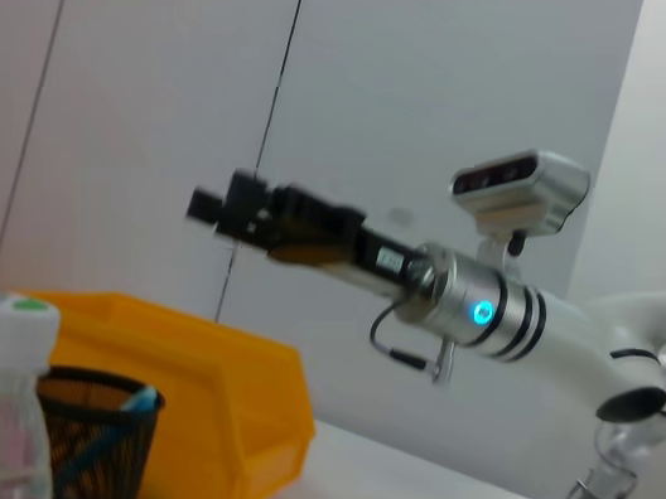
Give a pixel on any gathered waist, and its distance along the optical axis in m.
Not in this picture
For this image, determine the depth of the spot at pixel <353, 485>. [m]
0.716m
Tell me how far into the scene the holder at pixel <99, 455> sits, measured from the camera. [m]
0.402m
